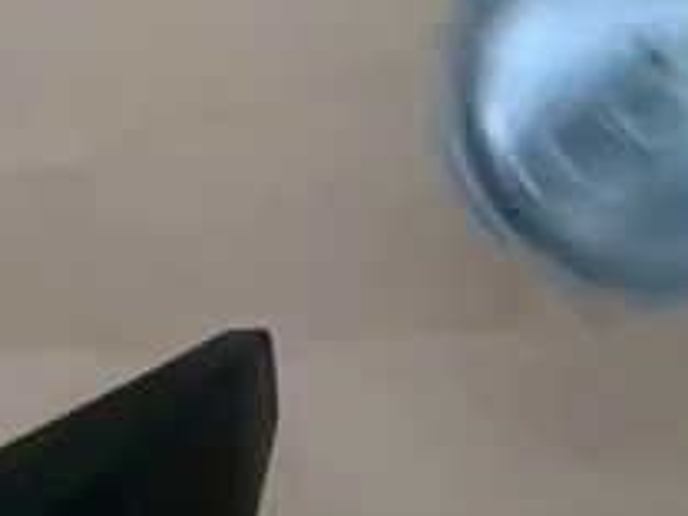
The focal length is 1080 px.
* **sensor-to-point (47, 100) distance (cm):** 28
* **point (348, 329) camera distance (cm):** 27
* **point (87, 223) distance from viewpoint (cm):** 28
